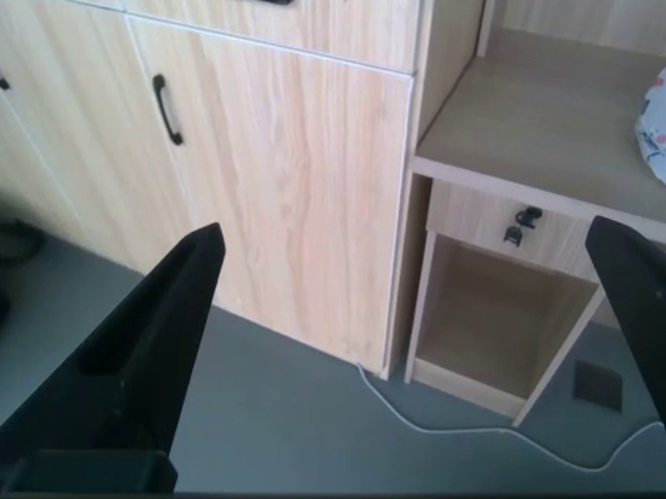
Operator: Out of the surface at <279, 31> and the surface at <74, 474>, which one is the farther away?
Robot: The surface at <279, 31>.
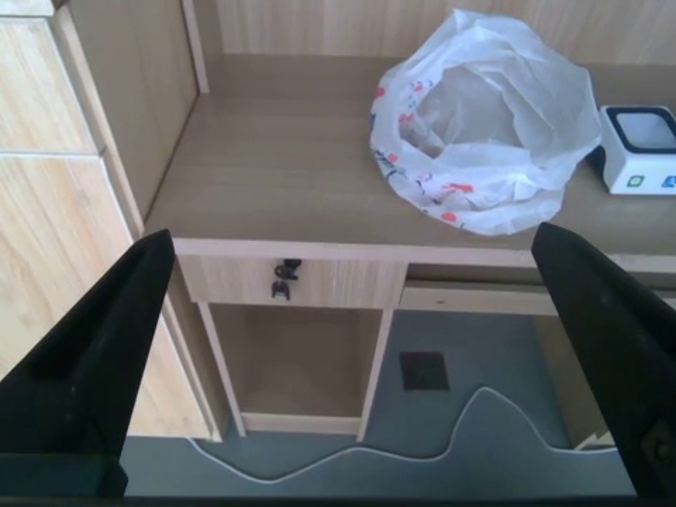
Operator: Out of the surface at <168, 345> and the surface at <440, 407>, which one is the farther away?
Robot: The surface at <440, 407>.
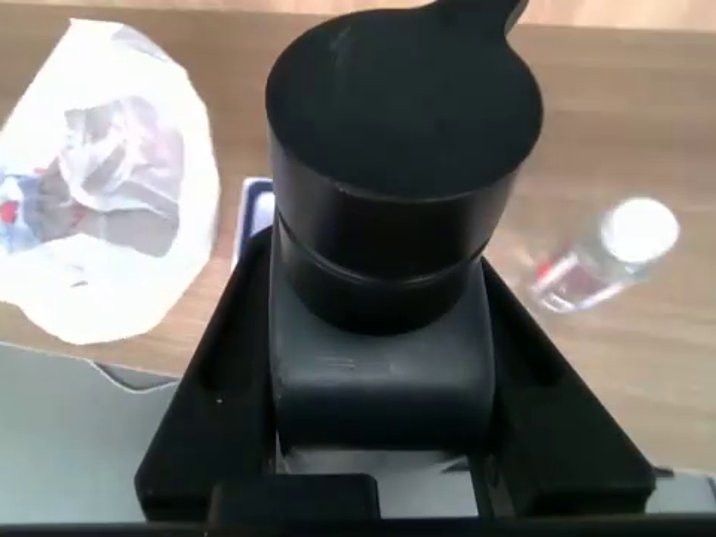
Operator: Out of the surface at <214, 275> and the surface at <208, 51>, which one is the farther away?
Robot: The surface at <208, 51>.
